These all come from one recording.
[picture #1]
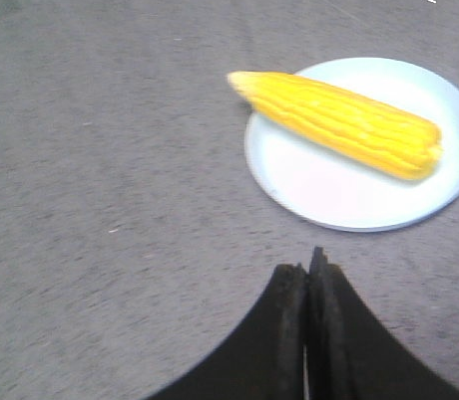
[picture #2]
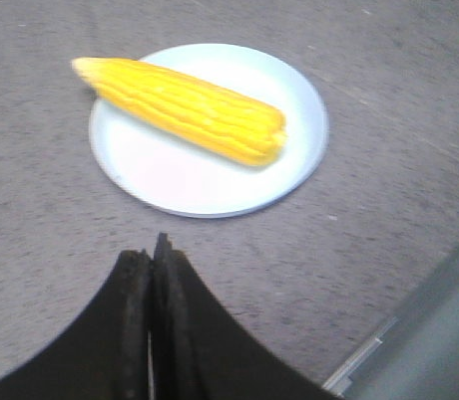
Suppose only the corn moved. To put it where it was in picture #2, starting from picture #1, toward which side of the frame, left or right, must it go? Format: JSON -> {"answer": "left"}
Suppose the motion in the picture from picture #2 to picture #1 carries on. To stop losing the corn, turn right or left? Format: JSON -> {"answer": "right"}
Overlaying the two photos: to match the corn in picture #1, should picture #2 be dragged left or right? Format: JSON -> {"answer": "right"}
